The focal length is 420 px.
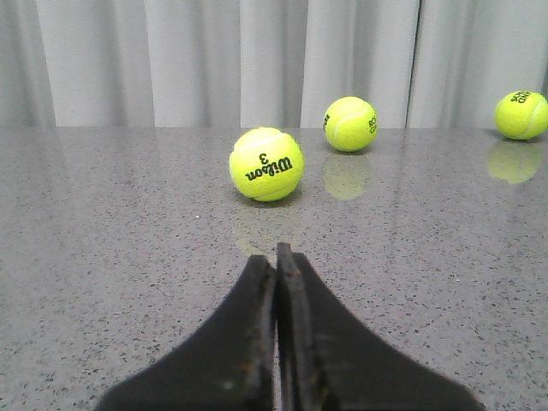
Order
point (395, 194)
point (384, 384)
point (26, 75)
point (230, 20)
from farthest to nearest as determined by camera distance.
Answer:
point (26, 75)
point (230, 20)
point (395, 194)
point (384, 384)

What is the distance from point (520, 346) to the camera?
0.23 meters

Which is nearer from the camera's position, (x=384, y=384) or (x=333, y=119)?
(x=384, y=384)

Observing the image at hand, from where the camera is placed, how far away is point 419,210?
0.39m

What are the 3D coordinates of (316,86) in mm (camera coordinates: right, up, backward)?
(64, 154, -650)

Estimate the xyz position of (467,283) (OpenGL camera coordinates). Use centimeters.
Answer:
(12.9, -6.5, -28.3)

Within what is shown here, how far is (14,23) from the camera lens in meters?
0.65

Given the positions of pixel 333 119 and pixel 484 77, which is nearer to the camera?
pixel 333 119

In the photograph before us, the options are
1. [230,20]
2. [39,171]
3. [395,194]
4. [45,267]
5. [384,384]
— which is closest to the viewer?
[384,384]

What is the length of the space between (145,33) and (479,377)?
1.998 ft

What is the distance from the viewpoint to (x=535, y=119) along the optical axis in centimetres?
55.6

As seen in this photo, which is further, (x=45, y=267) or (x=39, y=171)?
(x=39, y=171)

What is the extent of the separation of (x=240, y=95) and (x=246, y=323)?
1.999ft

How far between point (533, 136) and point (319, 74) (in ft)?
1.01

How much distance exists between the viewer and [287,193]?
396mm

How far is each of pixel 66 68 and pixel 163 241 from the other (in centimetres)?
45.3

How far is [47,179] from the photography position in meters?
0.48

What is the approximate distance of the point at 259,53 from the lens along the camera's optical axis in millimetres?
633

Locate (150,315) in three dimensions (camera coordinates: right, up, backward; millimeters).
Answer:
(-75, -78, -255)

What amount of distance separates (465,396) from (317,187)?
15.28 inches

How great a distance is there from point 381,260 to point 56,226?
275mm

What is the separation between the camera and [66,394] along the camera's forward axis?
0.666ft

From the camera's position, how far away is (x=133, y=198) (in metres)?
0.42
